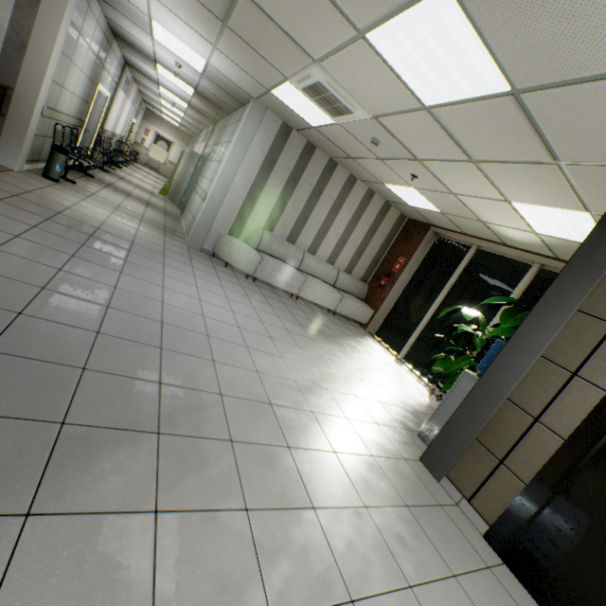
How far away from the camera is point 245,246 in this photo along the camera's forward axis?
6.56 metres

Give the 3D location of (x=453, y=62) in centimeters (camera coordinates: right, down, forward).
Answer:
(123, -197, 247)

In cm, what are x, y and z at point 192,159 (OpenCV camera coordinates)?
(-400, -520, 1098)

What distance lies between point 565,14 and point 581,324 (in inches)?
88.3

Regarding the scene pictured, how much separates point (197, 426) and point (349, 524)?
1.23 m

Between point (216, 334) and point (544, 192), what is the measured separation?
13.8ft

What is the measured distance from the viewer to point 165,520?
1.47 metres

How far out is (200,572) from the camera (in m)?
1.36

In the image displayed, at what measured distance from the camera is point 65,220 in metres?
4.34

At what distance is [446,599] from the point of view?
189 centimetres

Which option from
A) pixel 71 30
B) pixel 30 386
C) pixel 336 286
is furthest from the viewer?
pixel 336 286

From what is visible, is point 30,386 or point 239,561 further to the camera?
point 30,386

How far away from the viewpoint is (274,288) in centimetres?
734

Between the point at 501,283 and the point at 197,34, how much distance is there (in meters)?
6.92

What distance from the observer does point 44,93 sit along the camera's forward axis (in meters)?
5.03

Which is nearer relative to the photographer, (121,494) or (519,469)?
(121,494)

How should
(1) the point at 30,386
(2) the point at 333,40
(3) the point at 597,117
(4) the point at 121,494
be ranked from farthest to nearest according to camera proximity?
(2) the point at 333,40 > (3) the point at 597,117 > (1) the point at 30,386 > (4) the point at 121,494

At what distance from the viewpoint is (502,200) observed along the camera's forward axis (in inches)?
173

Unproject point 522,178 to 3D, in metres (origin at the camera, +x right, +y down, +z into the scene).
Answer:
(2.56, -1.46, 3.54)

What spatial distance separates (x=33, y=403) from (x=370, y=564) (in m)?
2.16

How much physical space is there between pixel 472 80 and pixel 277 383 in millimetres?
3294

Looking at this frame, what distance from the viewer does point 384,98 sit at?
351 centimetres

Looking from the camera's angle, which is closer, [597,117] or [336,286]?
[597,117]
